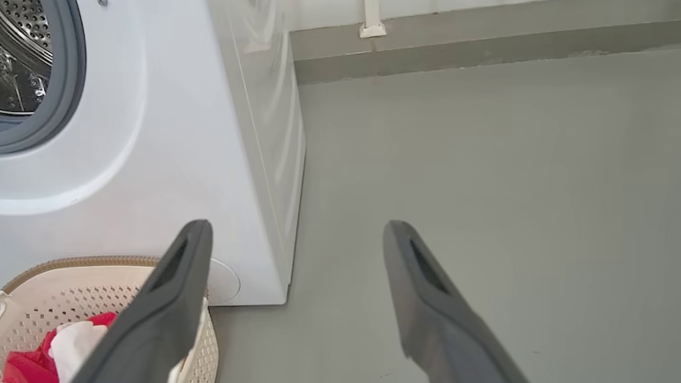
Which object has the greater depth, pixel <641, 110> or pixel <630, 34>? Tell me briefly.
Out of pixel <641, 110> and pixel <630, 34>, the one further from the camera is pixel <630, 34>.
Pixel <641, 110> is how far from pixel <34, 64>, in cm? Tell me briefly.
The estimated distance from pixel <641, 110> to pixel <34, 64> is 133.2 centimetres.
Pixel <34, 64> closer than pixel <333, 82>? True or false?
true
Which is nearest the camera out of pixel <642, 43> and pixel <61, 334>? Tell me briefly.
Of pixel <642, 43> and pixel <61, 334>, the lower depth value goes to pixel <61, 334>.
